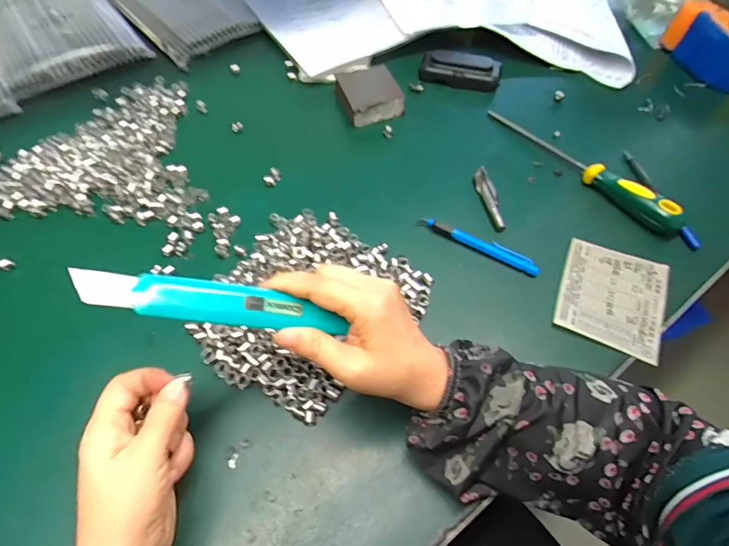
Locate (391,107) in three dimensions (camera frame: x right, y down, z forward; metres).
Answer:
(0.034, -0.206, 0.531)

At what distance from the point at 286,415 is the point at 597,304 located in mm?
295

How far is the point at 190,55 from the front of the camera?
23.80 inches

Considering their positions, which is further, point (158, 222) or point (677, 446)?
point (158, 222)

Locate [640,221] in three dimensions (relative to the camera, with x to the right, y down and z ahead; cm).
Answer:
(29.1, -5.5, 45.1)

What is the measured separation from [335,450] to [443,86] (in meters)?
0.47

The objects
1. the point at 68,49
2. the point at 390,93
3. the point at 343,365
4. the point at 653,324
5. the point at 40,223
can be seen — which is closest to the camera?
the point at 343,365

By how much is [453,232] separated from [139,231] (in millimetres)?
320

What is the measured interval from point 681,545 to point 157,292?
1.060ft

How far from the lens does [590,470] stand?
280 millimetres

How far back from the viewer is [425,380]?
269 mm

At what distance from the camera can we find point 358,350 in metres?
0.26

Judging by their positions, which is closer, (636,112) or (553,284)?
(553,284)

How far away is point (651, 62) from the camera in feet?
2.11

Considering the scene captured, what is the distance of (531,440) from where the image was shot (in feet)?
0.93

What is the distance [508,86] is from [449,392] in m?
0.49

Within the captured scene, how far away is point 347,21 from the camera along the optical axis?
0.65 m

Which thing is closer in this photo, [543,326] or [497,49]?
[543,326]

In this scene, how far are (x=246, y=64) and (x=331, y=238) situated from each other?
13.44 inches

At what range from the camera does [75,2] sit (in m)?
0.66

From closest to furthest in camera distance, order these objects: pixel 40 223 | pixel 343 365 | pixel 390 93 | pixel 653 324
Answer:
pixel 343 365 → pixel 653 324 → pixel 40 223 → pixel 390 93

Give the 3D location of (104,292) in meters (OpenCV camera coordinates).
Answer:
(-0.139, 0.010, 0.229)

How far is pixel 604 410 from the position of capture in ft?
0.93
